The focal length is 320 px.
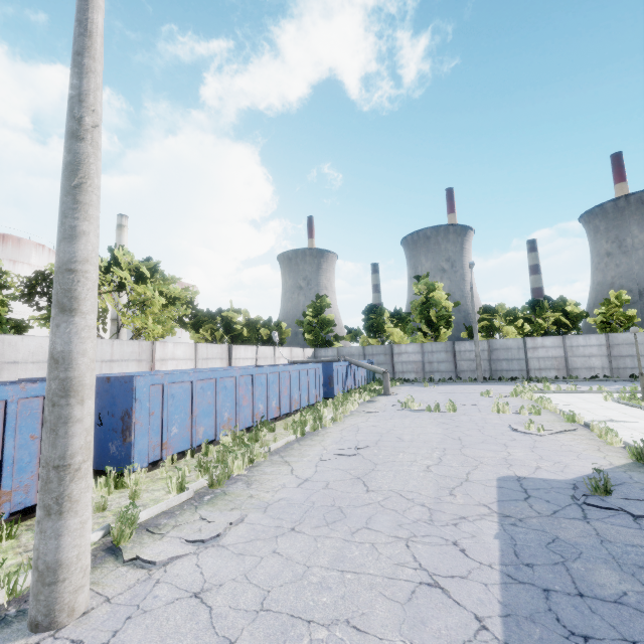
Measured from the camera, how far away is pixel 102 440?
746 cm

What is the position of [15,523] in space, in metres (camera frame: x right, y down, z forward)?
(-5.06, 3.33, 5.32)

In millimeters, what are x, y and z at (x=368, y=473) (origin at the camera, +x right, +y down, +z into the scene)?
(1026, 3322, 7062)

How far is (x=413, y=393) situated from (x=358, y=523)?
690 inches

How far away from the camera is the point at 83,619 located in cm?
326

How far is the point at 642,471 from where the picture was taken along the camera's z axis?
6.59 metres

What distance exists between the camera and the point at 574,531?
4.50 m

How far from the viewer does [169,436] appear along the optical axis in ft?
26.7

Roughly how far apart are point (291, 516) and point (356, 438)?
5.24 meters

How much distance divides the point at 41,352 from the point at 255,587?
12.4 m

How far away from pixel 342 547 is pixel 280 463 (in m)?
3.92

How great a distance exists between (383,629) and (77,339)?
4.24 metres

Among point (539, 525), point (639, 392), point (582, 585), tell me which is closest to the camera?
point (582, 585)

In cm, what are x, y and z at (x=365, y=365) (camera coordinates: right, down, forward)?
(302, 302, 2222)

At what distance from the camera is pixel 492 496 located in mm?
5691

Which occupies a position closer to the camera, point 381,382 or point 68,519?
point 68,519

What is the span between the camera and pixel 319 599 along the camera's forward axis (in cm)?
341

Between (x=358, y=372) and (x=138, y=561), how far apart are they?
21.4 meters

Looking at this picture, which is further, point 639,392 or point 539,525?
point 639,392

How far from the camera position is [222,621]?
125 inches

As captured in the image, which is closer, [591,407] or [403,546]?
[403,546]

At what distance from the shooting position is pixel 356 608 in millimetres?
3270

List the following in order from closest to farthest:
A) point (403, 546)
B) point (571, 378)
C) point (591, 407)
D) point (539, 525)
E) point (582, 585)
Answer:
point (582, 585)
point (403, 546)
point (539, 525)
point (591, 407)
point (571, 378)
